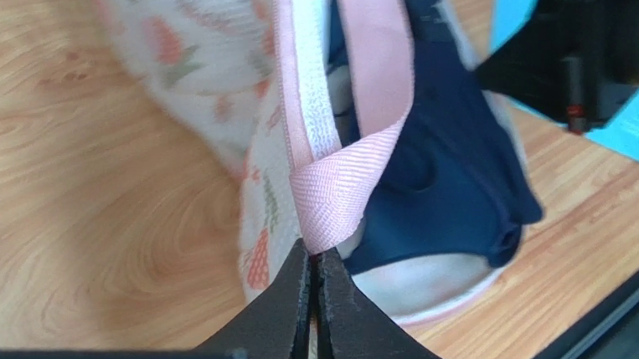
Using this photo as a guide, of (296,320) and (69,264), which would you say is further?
(69,264)

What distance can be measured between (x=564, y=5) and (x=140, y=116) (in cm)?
21.9

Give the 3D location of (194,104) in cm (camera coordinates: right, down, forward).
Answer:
(-6.1, -3.6, 26.4)

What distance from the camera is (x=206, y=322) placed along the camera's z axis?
0.278m

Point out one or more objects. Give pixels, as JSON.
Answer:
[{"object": "navy bra", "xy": [447, 176]}]

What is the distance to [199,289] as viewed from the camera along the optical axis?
279 mm

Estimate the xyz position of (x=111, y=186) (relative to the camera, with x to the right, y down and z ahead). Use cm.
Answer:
(-10.4, 0.3, 27.1)

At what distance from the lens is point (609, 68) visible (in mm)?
270

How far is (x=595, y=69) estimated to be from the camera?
0.268 metres

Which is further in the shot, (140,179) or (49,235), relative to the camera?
(140,179)

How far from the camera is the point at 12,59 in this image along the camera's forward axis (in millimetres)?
262

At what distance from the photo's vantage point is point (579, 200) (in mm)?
404

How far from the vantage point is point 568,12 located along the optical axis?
26.7 cm

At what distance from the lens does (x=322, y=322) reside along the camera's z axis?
9.4 cm

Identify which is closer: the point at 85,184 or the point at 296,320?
the point at 296,320

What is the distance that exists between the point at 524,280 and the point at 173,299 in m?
0.235

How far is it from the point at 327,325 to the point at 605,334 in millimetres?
378
